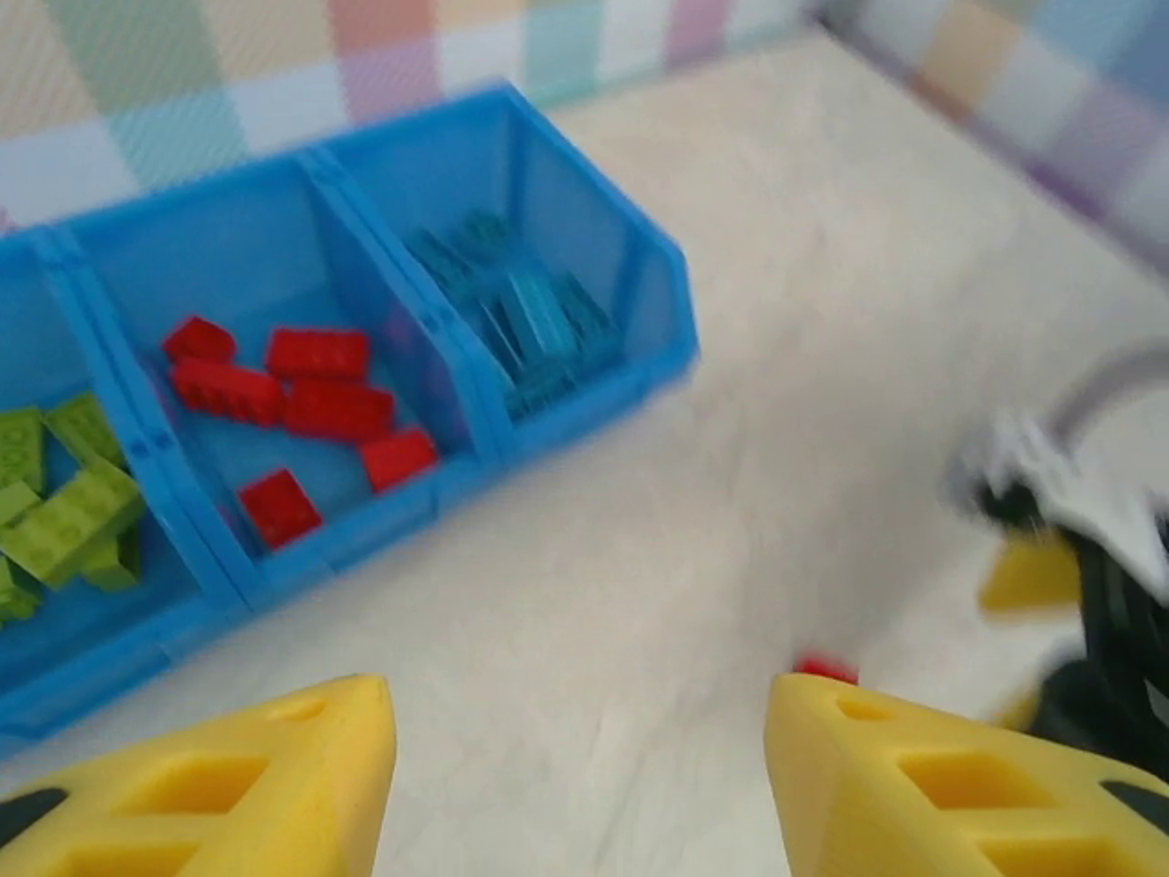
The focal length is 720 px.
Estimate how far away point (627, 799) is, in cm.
37.4
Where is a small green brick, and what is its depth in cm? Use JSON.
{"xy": [112, 567], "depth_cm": 37.9}
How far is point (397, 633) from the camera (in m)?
0.41
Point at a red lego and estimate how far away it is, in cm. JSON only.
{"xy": [282, 512], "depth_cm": 41.1}
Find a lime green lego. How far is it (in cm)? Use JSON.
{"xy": [99, 503], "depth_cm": 36.9}
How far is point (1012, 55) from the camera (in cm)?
73.4
